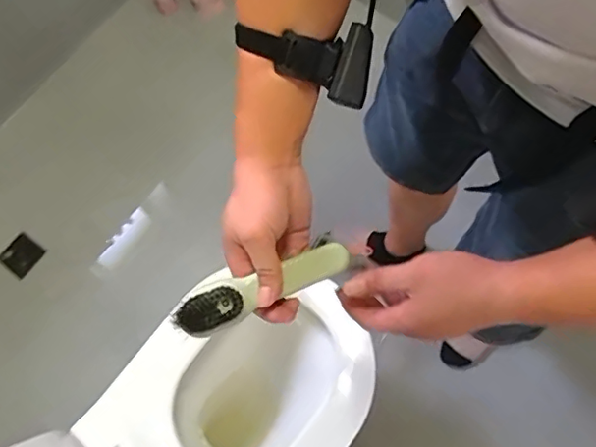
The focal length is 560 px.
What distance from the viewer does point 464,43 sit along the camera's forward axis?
55.6 cm

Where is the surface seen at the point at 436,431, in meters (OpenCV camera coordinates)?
(0.392, 0.589, 1.631)

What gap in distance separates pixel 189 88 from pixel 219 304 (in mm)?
1423

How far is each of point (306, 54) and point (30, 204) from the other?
1.40 meters

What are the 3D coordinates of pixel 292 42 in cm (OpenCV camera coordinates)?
(-0.5, -15.2, 46.7)

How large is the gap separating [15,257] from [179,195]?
0.52 meters

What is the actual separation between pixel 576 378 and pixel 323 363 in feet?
2.74

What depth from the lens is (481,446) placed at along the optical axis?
62.40 inches

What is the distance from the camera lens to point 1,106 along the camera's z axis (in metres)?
1.81

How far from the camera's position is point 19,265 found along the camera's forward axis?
4.786ft

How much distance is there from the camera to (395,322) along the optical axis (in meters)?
0.50

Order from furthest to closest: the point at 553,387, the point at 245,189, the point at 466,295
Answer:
1. the point at 553,387
2. the point at 245,189
3. the point at 466,295

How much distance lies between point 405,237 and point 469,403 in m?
0.65

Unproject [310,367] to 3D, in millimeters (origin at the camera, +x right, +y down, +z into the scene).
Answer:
(25, 292, 1152)

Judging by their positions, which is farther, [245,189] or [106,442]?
[106,442]

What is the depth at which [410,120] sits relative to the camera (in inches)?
30.10

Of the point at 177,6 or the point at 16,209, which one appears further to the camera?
the point at 177,6

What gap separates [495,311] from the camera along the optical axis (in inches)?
17.79

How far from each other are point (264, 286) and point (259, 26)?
22.3 cm

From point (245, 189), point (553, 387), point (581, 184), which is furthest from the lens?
point (553, 387)

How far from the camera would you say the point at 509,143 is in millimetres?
605

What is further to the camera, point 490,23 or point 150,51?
point 150,51

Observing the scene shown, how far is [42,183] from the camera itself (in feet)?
5.36
